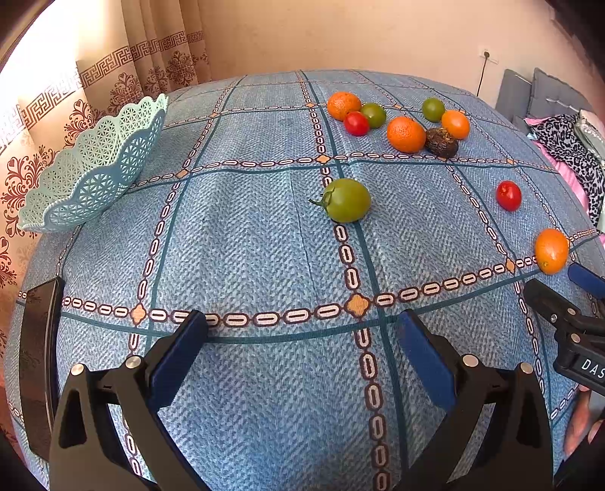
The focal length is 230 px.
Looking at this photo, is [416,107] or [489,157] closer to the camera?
[489,157]

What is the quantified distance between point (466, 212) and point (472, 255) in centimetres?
4.2

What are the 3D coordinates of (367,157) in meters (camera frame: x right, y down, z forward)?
(0.059, -0.079, 0.187)

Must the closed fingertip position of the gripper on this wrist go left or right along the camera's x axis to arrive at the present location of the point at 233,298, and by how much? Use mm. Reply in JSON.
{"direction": "left", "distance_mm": 35}

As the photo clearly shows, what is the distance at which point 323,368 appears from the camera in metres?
0.098

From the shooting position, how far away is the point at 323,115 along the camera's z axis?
243 millimetres

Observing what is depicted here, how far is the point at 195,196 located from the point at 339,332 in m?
0.137

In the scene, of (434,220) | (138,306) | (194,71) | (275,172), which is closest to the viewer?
(138,306)

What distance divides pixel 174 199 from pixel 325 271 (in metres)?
0.129

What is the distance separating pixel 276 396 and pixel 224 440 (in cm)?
3.6

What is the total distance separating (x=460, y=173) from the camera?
0.179 metres

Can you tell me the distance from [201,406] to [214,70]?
1.233 meters

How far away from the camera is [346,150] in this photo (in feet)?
0.643

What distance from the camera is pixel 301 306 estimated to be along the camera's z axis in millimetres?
118

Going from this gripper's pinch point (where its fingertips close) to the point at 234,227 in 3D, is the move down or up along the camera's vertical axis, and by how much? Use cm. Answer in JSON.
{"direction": "up", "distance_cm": 4.8}

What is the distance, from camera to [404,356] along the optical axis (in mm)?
98

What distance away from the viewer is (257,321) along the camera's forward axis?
0.113 meters

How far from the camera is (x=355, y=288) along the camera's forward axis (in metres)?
0.122

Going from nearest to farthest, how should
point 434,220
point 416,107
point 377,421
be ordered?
point 377,421 < point 434,220 < point 416,107

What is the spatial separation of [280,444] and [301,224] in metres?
0.126

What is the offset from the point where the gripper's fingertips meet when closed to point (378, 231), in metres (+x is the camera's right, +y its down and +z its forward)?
(0.050, -0.045, 0.012)

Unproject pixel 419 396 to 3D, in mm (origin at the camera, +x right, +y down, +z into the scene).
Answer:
(58, 72, 85)

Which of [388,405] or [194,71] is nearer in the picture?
[388,405]

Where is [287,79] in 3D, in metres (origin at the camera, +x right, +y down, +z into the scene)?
(-0.023, -0.307, 0.346)

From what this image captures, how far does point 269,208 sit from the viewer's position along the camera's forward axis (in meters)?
0.157

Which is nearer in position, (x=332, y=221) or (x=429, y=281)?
(x=429, y=281)

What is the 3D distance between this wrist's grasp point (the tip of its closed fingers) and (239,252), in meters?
0.048
